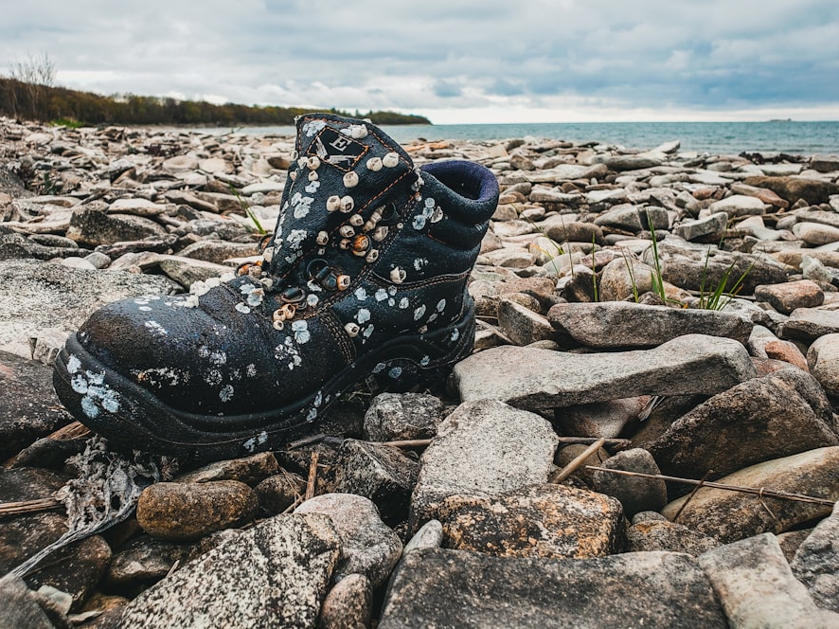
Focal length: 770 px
The 3D distance between the boot tongue seen at <337, 191> and the wet stone seen at <741, 429> comes to 313 mm.
From the viewpoint of this photo, the flat stone seen at <602, 371> is 572 mm away.
The 3D distance between the thin dry stick seen at <722, 487> and the flat stone seen at <602, 371> comes to 135 mm.
